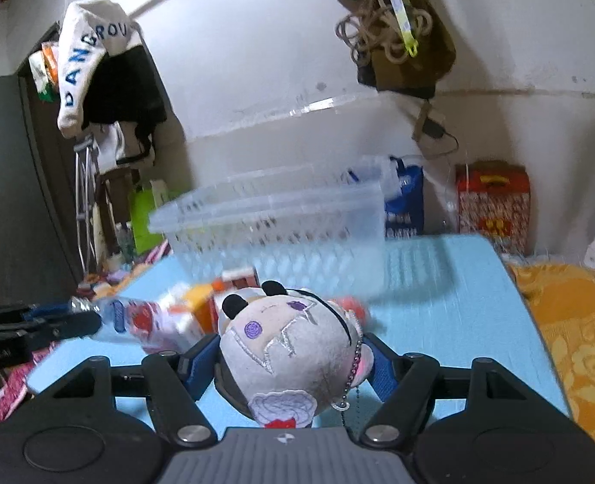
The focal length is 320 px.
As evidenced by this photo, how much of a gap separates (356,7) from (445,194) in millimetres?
695

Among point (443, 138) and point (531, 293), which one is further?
point (443, 138)

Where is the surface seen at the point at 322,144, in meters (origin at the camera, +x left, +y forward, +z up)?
(-0.087, 1.078, 0.339)

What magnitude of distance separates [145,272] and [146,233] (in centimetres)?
74.7

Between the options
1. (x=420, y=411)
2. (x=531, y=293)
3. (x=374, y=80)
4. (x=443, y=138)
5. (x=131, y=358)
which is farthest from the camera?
(x=443, y=138)

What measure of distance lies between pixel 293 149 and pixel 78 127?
0.794 m

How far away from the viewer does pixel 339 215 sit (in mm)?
286

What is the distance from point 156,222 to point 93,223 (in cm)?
147.1

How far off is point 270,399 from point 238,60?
4.002 ft

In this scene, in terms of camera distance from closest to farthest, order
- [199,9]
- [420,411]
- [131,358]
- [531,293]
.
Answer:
[420,411] < [131,358] < [531,293] < [199,9]

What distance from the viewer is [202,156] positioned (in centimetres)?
125.9

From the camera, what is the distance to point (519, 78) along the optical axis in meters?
0.741

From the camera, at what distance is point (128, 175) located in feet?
4.548

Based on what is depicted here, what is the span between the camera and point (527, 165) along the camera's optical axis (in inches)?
33.08

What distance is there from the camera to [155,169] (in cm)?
136.1

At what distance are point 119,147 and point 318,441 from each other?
1510 millimetres

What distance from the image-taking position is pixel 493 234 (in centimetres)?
93.0

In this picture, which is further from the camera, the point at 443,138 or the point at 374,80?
the point at 443,138

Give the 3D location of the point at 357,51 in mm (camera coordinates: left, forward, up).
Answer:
(-163, 746, 515)

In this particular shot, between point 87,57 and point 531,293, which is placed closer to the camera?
point 531,293

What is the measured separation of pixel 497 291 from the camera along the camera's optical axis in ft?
0.961

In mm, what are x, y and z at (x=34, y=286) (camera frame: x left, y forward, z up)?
(1911, 1732, -289)

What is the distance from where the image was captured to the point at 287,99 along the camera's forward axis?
105.8cm
